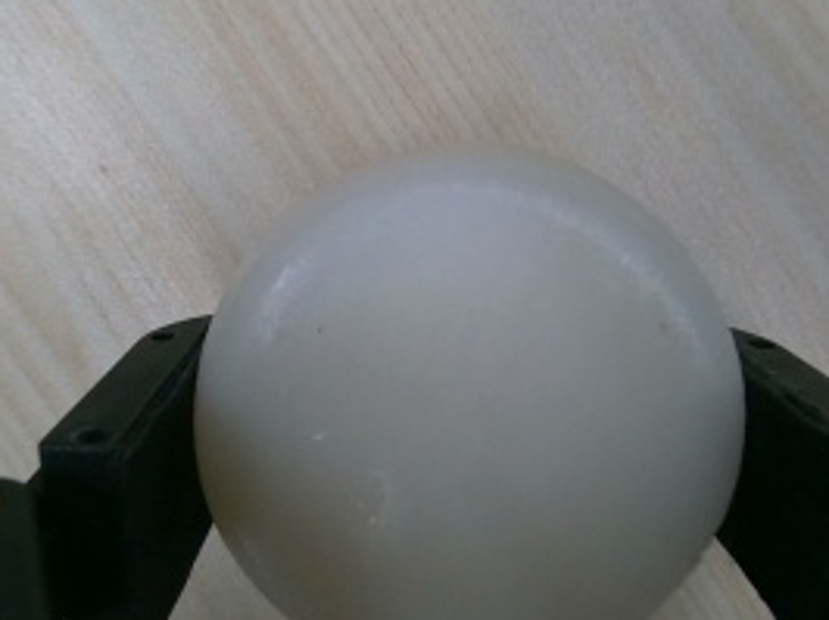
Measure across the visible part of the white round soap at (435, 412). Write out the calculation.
True size ~ 6.2 cm
Edge pixels: (197, 412), (743, 412)
Apparent size = 743 - 197 = 546 px
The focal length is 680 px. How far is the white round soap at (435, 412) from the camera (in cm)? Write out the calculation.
Distance from the camera = focal length * true size / apparent size = 680 * 6.2 / 546 = 7.7 cm
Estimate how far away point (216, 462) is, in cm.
7.7
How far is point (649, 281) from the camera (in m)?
0.072
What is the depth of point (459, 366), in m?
0.071
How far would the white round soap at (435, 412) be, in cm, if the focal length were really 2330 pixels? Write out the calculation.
Distance from the camera = focal length * true size / apparent size = 2330 * 6.2 / 546 = 26.5 cm
